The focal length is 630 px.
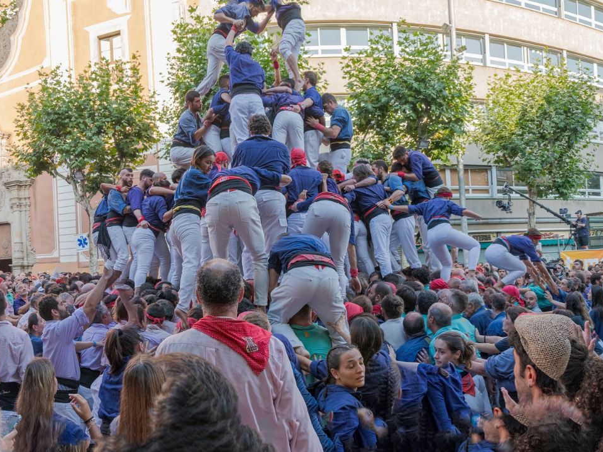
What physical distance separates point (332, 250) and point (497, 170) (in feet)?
86.0

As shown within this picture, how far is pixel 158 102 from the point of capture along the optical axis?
26.1m

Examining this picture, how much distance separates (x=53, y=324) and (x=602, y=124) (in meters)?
36.6

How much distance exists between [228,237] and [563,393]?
16.7ft

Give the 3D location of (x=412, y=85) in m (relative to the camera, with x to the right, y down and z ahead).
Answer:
(3.66, -4.65, 21.14)

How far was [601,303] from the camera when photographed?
7730 mm

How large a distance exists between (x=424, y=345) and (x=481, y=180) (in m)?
28.1

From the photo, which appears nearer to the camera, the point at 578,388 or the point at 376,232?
the point at 578,388

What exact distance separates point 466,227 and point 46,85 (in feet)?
59.5

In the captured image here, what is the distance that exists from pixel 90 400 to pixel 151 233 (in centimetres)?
522

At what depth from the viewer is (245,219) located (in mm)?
6965

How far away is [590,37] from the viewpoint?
1393 inches

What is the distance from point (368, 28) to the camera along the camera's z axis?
29179 millimetres

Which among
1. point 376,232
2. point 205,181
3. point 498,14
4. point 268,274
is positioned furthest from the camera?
point 498,14

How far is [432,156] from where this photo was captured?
22.7 m

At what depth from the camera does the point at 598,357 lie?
286 cm

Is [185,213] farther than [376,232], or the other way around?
[376,232]

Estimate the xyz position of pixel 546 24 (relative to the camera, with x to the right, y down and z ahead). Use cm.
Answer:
(1265, -1043, 3340)

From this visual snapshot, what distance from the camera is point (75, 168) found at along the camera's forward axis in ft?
77.2

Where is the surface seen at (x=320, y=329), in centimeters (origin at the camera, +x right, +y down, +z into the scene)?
(17, 90, 546)

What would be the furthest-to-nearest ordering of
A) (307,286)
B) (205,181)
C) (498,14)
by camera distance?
(498,14), (205,181), (307,286)

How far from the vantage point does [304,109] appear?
10.9 meters

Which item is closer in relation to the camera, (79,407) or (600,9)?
(79,407)
